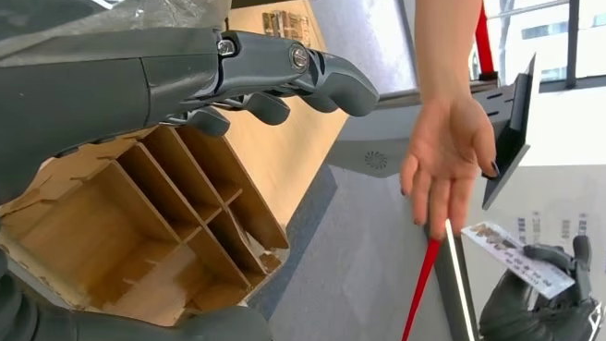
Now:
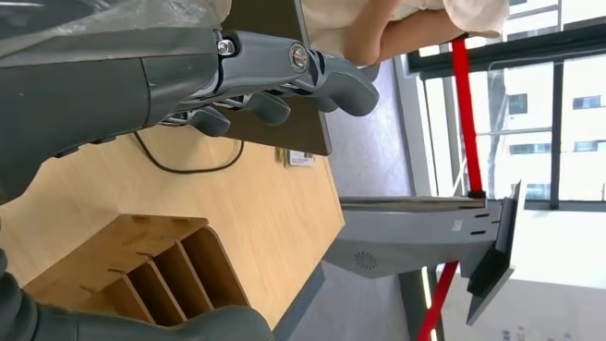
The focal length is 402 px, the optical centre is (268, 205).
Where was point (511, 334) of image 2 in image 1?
[526, 220]
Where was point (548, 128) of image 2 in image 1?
[564, 0]
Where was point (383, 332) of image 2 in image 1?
[399, 233]
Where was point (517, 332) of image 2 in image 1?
[532, 217]
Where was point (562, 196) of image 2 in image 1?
[579, 74]
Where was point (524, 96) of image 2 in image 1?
out of view
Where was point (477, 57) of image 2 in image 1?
out of view
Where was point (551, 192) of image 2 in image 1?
[567, 72]
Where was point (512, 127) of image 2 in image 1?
[523, 5]
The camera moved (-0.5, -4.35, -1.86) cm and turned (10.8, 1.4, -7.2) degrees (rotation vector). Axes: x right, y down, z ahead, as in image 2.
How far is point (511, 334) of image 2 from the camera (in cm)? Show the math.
Same point in image 1: (526, 220)
Lens distortion: small
Without the rotation = (526, 220) rotated by (-10.8, -1.4, 7.2) degrees = (512, 329)
Parallax in y = 329 - 334 = -5 px, too small to triangulate
Depth ≈ 253.0 cm
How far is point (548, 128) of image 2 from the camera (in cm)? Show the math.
Same point in image 1: (564, 0)
Lens distortion: small
Without the rotation = (564, 0) rotated by (-10.8, -1.4, 7.2) degrees = (548, 124)
Parallax in y = 124 - 128 = -4 px, too small to triangulate
Depth ≈ 277.7 cm
